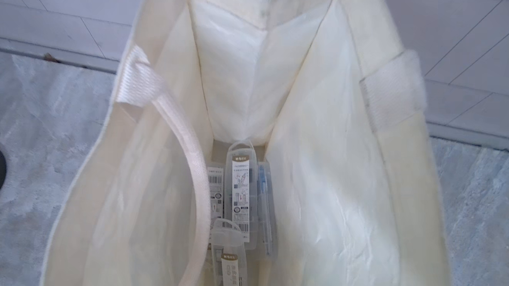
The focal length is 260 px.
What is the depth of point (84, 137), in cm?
46.0
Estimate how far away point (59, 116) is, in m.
0.474
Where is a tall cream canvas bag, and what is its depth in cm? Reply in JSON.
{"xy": [285, 67], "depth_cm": 22.9}
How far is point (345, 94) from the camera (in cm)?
18.2
